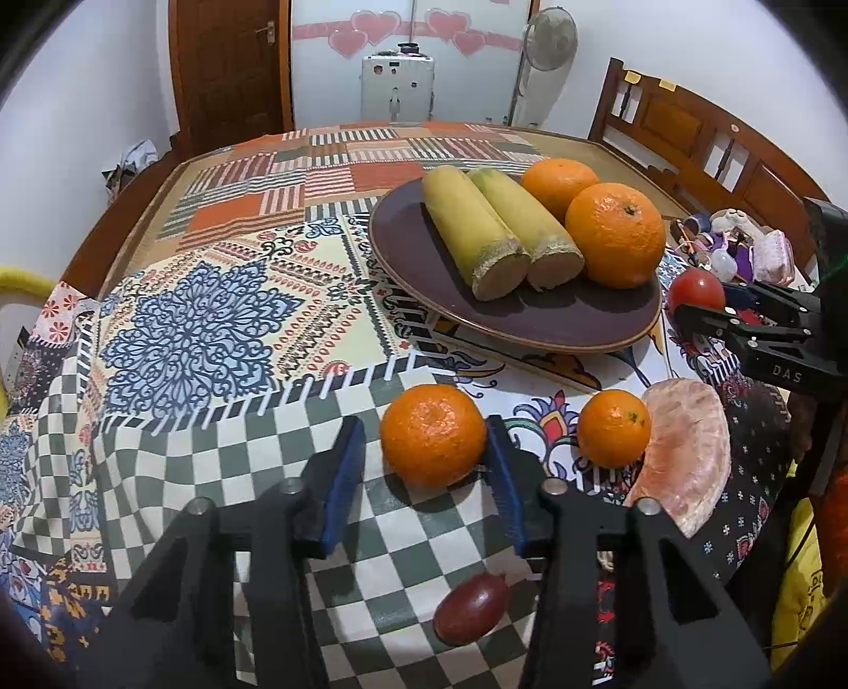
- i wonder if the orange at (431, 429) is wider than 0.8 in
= yes
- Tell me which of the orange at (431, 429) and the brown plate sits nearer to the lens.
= orange
